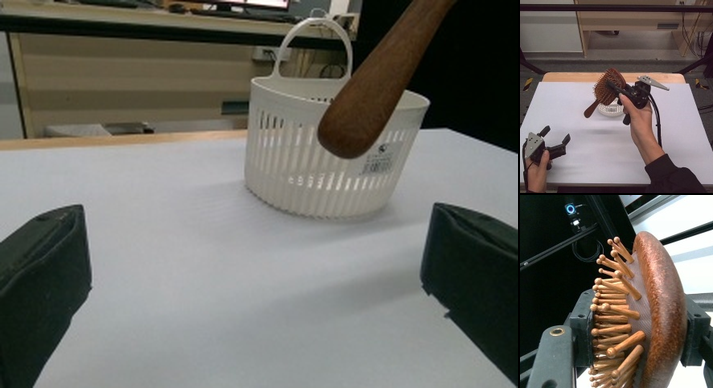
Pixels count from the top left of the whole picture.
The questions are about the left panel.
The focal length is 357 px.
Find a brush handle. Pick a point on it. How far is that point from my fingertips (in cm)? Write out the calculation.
Where the fingertips would meet: pixel (247, 220), depth ≈ 11.4 cm
Brush handle: pixel (382, 77), depth ≈ 18.1 cm
Forward = object depth - fingertip depth = 18.1 - 11.4 = 6.7 cm
Right of the fingertips ≈ 7.5 cm
Down from the fingertips ≈ -6.8 cm
Straight-line distance = √(forward² + right² + down²) = √(6.7² + 7.5² + (-6.8)²) = 12.1 cm
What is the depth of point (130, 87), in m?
1.41
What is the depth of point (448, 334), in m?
0.20
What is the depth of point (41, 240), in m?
0.07
